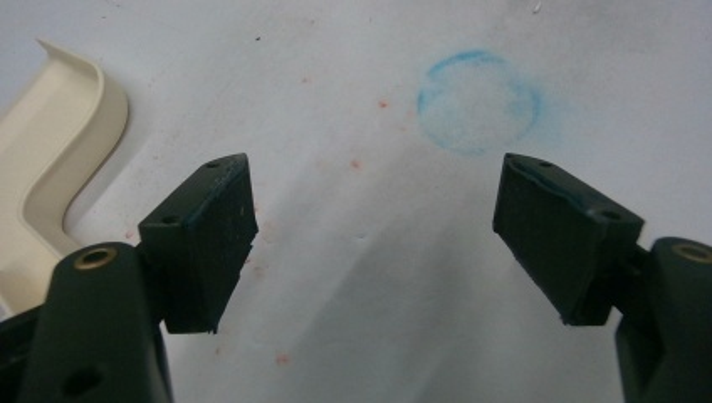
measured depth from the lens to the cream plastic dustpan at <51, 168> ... 159 mm
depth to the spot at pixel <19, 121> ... 208 mm
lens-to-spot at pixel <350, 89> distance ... 160 mm
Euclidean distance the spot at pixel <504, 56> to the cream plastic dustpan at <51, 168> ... 200 mm
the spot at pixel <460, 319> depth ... 113 mm
